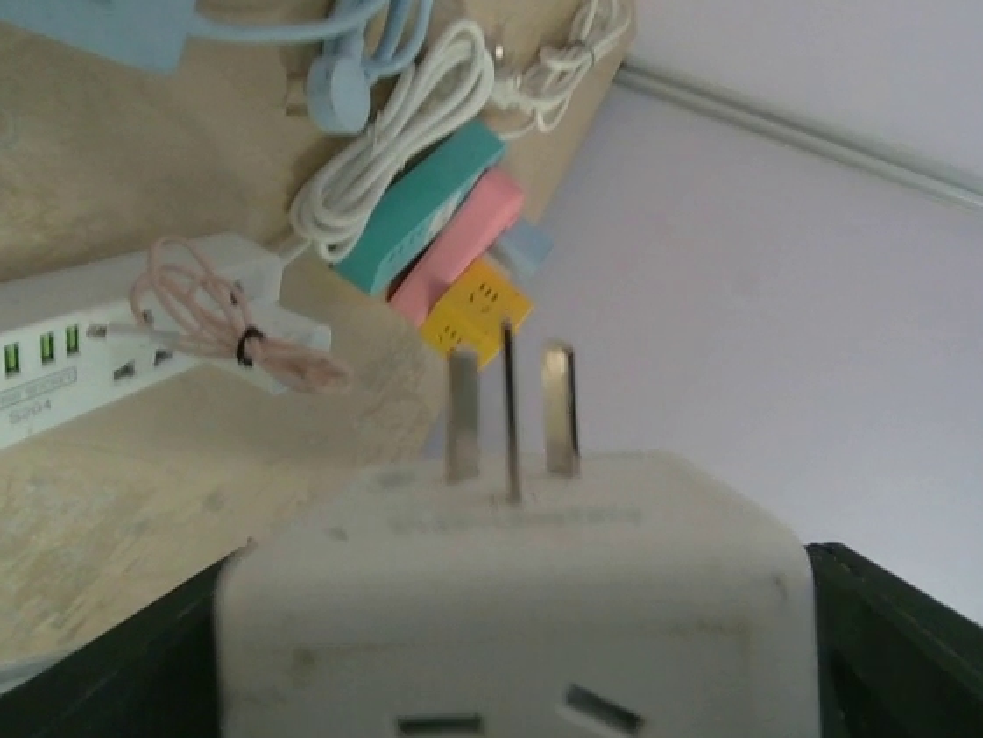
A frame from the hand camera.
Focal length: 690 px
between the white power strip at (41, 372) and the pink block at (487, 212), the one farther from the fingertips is the pink block.
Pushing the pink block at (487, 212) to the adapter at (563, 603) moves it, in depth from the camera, closer
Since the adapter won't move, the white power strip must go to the right in the image to meet it.
